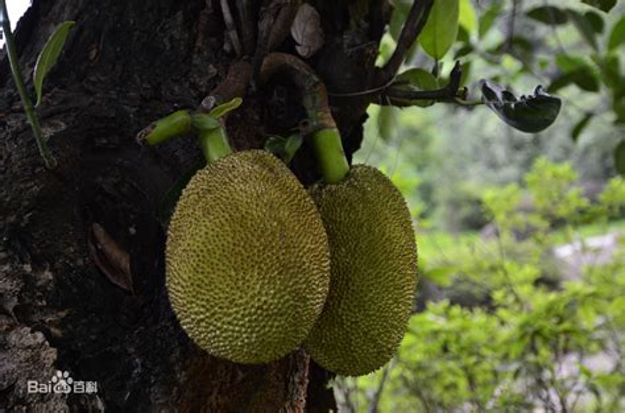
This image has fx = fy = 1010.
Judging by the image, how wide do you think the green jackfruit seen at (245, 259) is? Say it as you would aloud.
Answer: twenty-one centimetres
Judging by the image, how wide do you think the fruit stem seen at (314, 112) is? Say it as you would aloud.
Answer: four centimetres
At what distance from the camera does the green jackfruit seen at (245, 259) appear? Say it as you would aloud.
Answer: one hundred thirty-three centimetres
